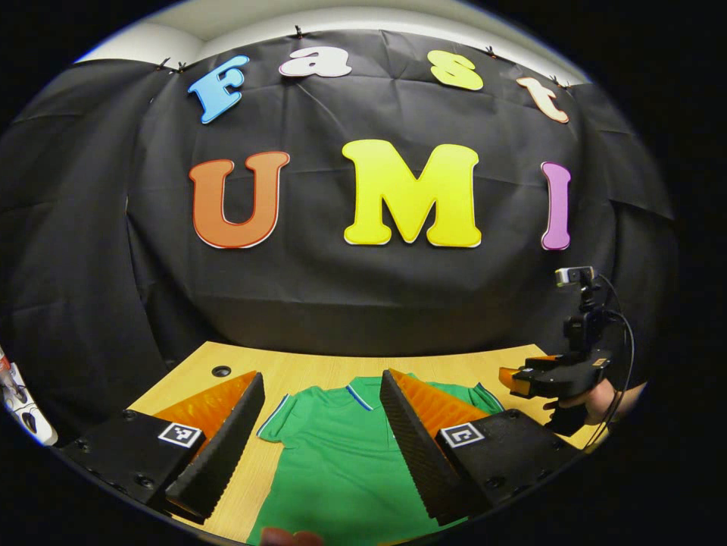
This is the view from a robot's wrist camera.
Depth to the point at 375,370, please. In inches, please. Number only.

22.0

I want the one farther from the camera, the point at 336,421 or the point at 136,317.

point at 136,317

What's the additional depth of the point at 348,392 compared with the point at 404,404 (inches)? Number only.

14.4

What's the depth to the point at 220,430 (inches)? Number only.

2.6

